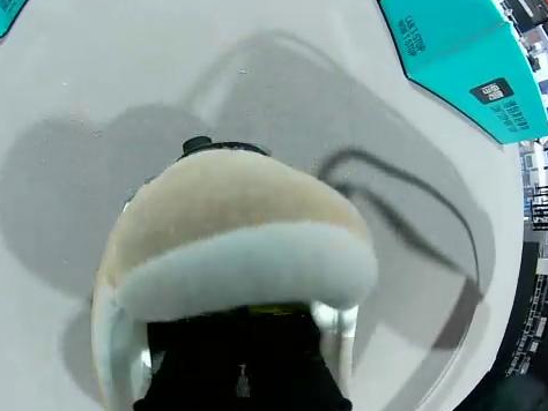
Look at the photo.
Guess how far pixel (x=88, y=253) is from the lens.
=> The camera is 11.0 centimeters from pixel (x=88, y=253).
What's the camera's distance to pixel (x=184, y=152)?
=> I'd say 12.8 centimeters.
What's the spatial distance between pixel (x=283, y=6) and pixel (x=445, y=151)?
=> About 22.4 centimeters, straight-line.
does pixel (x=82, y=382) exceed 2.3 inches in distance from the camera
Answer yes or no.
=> Yes
